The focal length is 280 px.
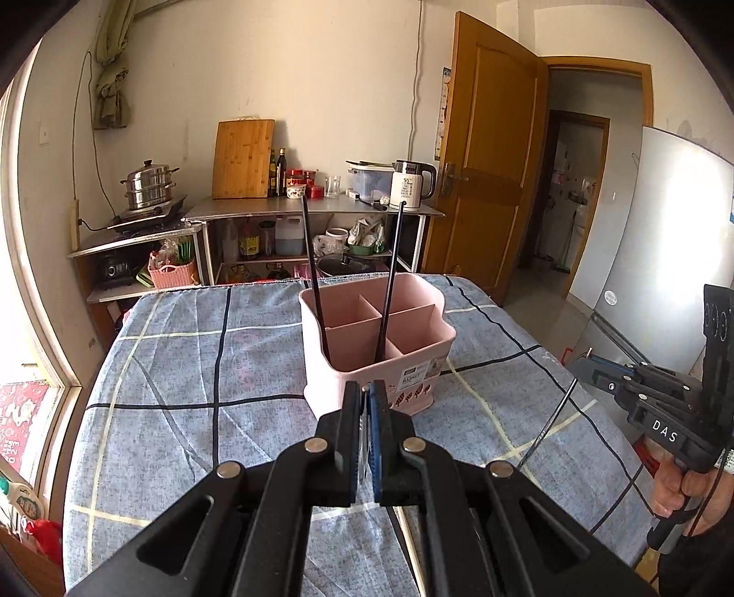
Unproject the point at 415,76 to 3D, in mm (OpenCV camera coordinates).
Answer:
(313, -1429, 1209)

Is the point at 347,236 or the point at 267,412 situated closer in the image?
the point at 267,412

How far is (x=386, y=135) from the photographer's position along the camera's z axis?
54.90 inches

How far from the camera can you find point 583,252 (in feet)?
6.923

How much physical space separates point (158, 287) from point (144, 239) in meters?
0.232

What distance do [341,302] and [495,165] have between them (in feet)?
5.031

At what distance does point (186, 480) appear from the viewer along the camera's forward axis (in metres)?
0.207

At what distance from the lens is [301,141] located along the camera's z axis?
1.284 metres

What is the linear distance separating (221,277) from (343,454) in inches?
57.67

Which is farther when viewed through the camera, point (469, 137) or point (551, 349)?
point (551, 349)

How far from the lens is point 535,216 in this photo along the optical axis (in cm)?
267.3

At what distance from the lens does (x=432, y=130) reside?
144.7cm

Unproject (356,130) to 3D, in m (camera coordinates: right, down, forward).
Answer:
(-0.035, -1.036, 1.333)

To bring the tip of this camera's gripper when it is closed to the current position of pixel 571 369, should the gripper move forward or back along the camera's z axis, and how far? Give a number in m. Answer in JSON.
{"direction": "forward", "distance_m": 0.042}

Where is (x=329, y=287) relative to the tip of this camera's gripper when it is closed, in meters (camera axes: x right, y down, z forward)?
(-0.034, -0.064, 0.155)

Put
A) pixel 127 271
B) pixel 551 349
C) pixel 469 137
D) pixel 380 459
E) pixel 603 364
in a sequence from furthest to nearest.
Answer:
pixel 551 349 → pixel 469 137 → pixel 127 271 → pixel 603 364 → pixel 380 459

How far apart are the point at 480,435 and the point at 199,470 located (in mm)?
317

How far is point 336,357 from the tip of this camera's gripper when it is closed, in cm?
14.1

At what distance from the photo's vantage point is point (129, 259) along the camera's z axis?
3.214 ft

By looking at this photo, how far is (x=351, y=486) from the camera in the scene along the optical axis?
0.068m

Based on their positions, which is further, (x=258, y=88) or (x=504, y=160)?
(x=504, y=160)

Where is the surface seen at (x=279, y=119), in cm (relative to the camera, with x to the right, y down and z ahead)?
(-44.2, -103.7, 117.9)

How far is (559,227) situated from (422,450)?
4.033m

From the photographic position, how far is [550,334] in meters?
1.825

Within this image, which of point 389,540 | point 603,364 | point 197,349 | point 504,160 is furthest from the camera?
point 504,160

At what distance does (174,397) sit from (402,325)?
0.971ft

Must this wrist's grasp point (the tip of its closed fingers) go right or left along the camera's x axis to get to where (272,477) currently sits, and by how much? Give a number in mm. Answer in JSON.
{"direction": "left", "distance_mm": 23}
